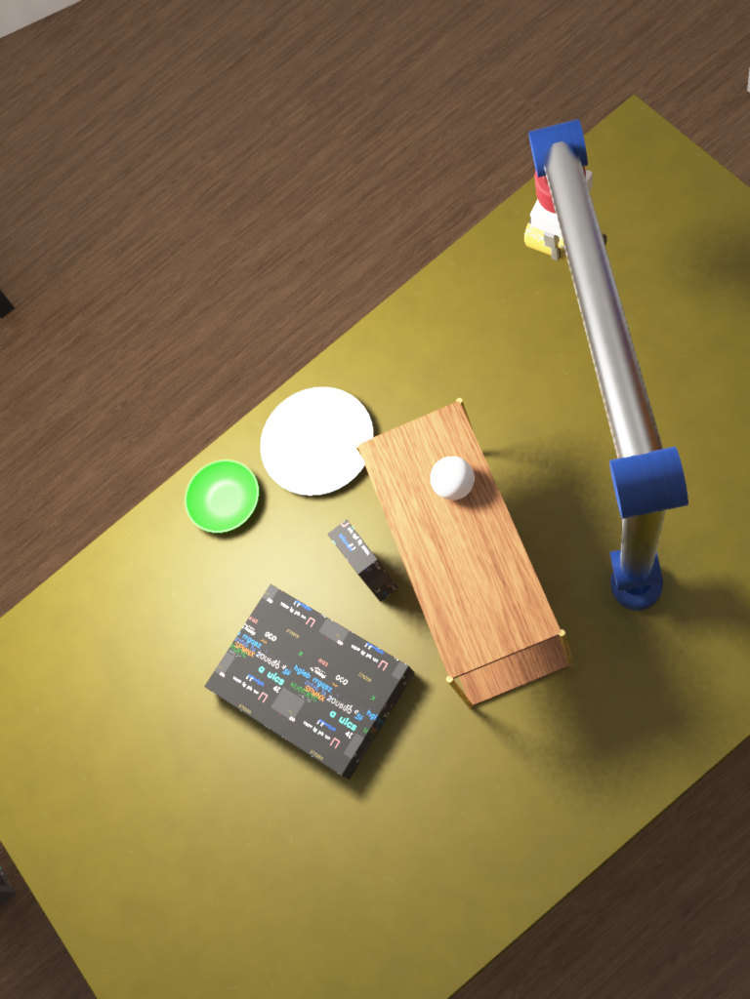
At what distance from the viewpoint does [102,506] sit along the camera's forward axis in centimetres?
326.3

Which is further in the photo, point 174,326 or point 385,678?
point 174,326

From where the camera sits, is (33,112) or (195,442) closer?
(195,442)

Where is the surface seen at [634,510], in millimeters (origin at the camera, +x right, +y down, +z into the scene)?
(269, 12, 1262)

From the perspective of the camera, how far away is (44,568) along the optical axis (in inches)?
127.48

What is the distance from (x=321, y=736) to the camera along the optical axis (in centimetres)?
197.5

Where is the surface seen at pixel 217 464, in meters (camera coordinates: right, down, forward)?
(-0.288, -0.063, 2.216)

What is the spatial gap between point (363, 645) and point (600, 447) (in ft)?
1.748

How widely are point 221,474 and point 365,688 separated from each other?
504mm

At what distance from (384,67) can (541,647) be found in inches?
85.85

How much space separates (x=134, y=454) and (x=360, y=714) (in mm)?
1540

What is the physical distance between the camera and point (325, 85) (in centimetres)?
357.8

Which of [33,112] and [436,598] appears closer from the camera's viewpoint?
[436,598]

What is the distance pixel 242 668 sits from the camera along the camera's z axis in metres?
2.042

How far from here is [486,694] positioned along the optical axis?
1.989 m

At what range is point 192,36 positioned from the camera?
374.8 centimetres

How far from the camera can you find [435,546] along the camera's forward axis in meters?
1.856
